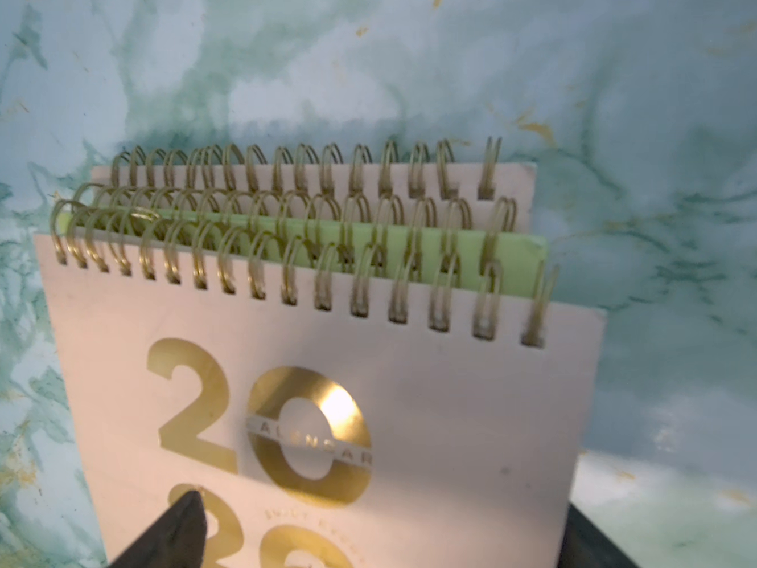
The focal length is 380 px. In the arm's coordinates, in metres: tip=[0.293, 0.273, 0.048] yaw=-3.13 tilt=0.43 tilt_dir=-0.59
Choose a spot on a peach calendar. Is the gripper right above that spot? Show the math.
Peach calendar: pixel (326, 422)
Going straight down, the gripper lands at: (363, 512)
Error right in the image ≈ -0.009 m
Error up in the image ≈ 0.023 m
Image right, in the arm's axes = (cos(yaw), sin(yaw)) = (cos(-3.13), sin(-3.13)) = (-1.000, -0.012)
Image up, in the arm's axes = (-sin(yaw), cos(yaw)) = (0.012, -1.000)
Move = error right * image right + error up * image up = -0.009 * (-1.000, -0.012) + 0.023 * (0.012, -1.000) = (0.009, -0.023) m
Target = tip + move = (0.293, 0.273) + (0.009, -0.023) = (0.302, 0.250) m
Length of the move = sqrt(0.009^2 + (-0.023)^2) = 0.025 m
Lined up (within 0.02 m)? 0.025 >= 0.02, so no
